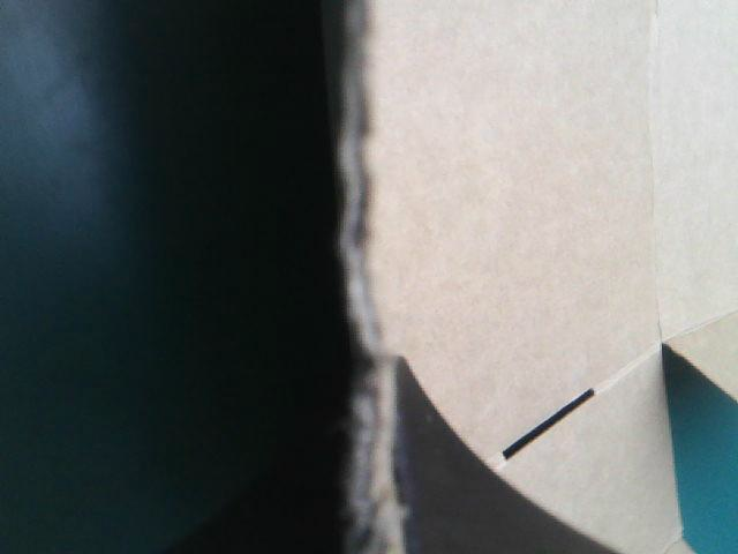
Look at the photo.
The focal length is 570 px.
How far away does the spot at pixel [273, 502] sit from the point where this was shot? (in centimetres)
6.9 centimetres
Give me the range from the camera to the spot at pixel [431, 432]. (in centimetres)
8.6 centimetres
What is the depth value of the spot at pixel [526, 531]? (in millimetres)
61 millimetres
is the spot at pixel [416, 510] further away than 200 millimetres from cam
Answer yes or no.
no
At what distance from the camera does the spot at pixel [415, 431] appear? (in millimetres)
87 millimetres
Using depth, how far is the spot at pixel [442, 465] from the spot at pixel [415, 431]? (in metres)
0.011 metres
